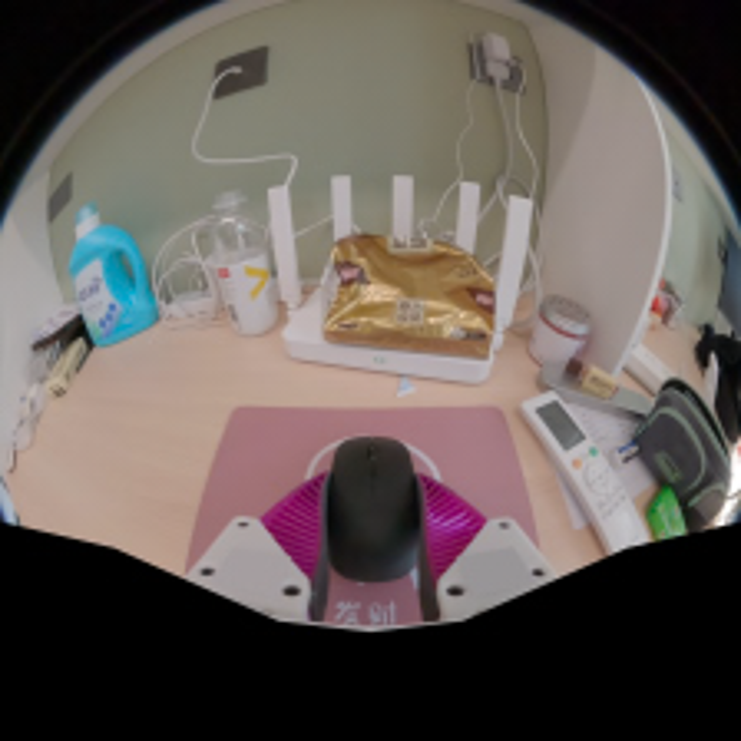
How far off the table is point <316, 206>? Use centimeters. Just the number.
13.3

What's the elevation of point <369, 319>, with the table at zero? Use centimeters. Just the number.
6.1

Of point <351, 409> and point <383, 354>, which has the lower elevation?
point <351, 409>

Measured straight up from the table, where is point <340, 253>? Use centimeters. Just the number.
11.3

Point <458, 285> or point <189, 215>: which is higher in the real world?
point <189, 215>

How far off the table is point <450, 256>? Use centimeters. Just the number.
11.9

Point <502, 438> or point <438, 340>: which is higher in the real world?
point <438, 340>

